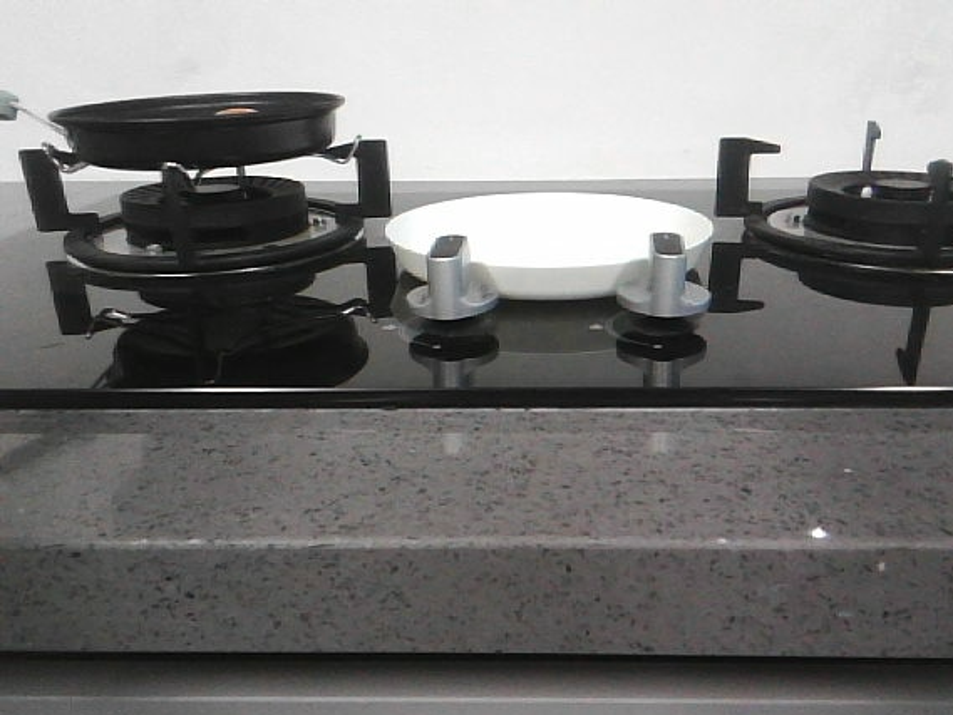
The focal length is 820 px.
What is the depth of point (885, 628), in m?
0.241
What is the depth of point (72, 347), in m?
0.863
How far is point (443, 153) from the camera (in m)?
0.780
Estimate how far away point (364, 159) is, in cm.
52.4
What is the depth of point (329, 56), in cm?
75.3
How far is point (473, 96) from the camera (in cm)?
76.2
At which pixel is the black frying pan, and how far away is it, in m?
(171, 129), 0.429 m
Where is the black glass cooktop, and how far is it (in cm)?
(509, 295), 39.7 cm
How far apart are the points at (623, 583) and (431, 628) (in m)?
0.059
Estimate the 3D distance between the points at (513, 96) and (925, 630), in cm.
64.1
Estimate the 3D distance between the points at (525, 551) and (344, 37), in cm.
65.7
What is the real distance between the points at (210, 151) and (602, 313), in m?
0.227
